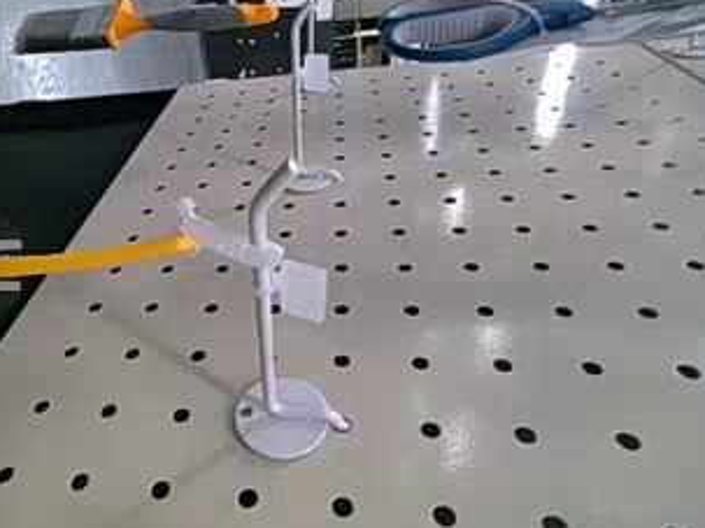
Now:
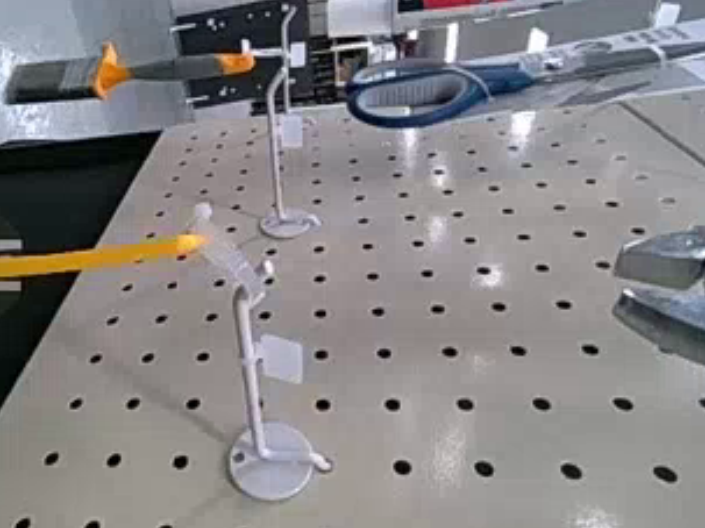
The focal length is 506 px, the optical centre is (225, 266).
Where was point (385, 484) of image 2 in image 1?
[410, 447]
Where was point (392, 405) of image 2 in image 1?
[419, 364]
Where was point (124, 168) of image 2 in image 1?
[135, 126]
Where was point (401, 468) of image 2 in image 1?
[429, 431]
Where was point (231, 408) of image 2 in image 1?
[240, 360]
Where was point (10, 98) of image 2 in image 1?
[19, 47]
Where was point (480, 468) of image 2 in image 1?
[521, 434]
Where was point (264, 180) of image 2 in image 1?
[284, 136]
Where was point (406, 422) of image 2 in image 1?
[435, 381]
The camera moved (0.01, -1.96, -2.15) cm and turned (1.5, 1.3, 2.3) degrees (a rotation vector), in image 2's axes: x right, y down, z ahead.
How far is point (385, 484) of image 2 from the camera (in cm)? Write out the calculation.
Match in image 1: (410, 447)
Lens distortion: small
Without the rotation = (410, 447) rotated by (-1.5, -1.3, -2.3) degrees = (406, 453)
Shift in y = 453 − 484 = -31 px
Pixels from centre = 453 − 266 = 187 px
Depth = (focal length × move down − pixels from centre × move ahead) ÷ shift = (506 × (-1.96) − 187 × (-2.15)) ÷ (-31) = (-991.76 − (-402.05)) ÷ (-31) = -589.71 ÷ (-31) = 19.0 cm
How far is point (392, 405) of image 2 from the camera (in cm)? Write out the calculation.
Match in image 1: (419, 364)
Lens distortion: small
Without the rotation = (419, 364) rotated by (-1.5, -1.3, -2.3) degrees = (411, 369)
Shift in y = 369 − 405 = -36 px
Pixels from centre = 369 − 266 = 103 px
Depth = (focal length × move down − pixels from centre × move ahead) ÷ shift = (506 × (-1.96) − 103 × (-2.15)) ÷ (-36) = (-991.76 − (-221.45)) ÷ (-36) = -770.31 ÷ (-36) = 21.4 cm
